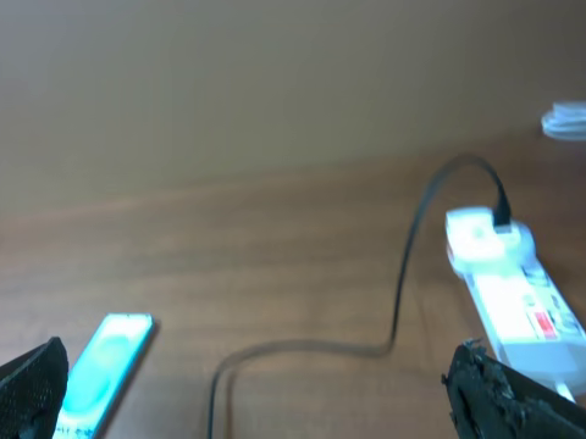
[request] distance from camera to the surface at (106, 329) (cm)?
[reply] 43.6 cm
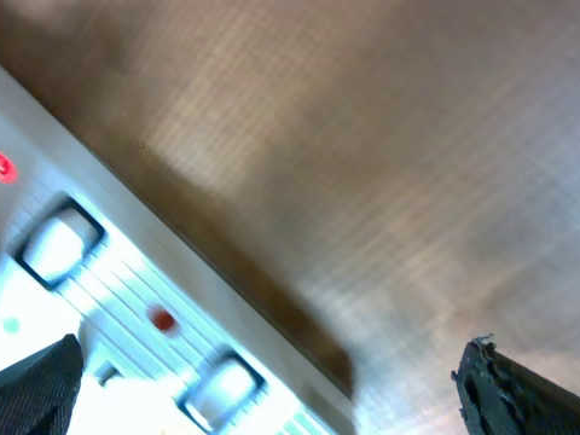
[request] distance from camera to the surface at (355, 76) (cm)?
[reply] 9.0 cm
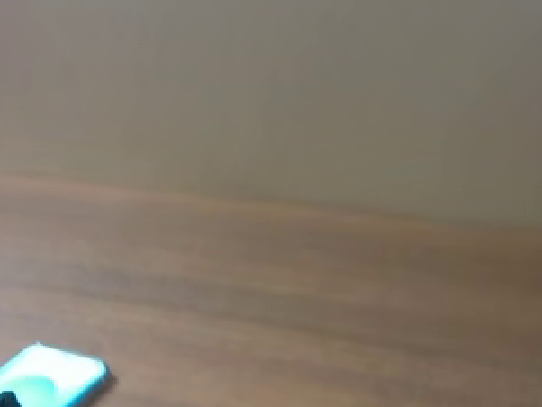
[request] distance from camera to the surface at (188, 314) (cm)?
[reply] 46.6 cm
